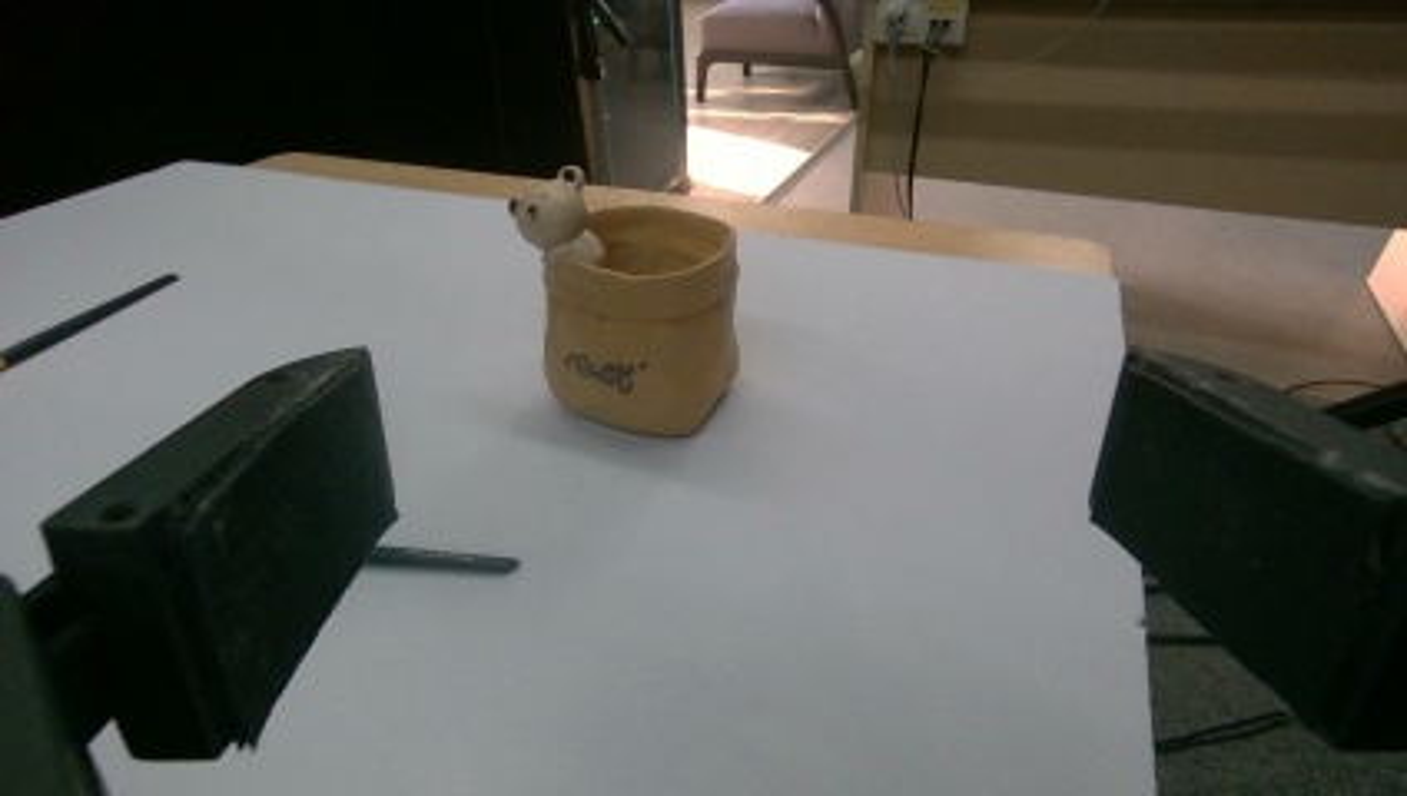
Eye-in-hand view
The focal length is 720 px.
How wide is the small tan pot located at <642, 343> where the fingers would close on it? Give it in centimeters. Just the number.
7.4

